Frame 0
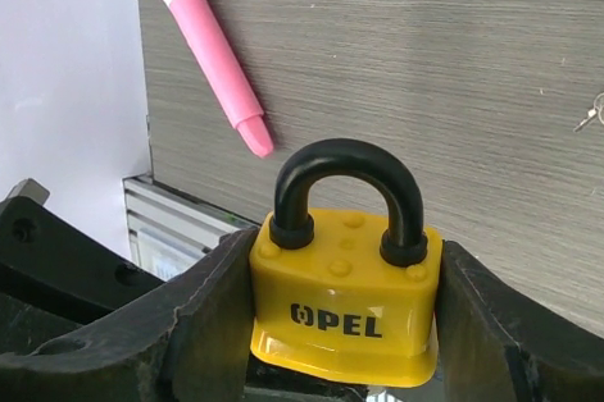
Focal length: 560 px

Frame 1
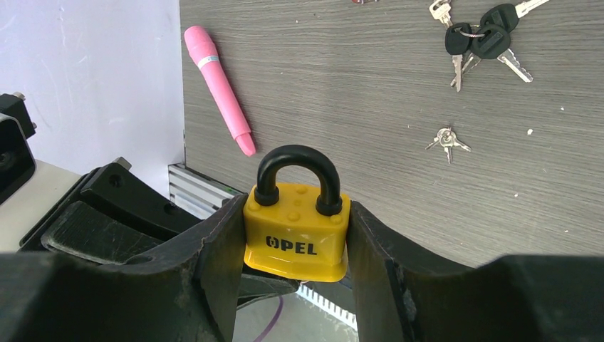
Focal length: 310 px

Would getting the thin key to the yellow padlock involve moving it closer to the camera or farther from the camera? closer
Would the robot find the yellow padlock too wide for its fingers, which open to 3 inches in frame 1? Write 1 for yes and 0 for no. 0
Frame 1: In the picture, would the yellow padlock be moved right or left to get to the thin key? right
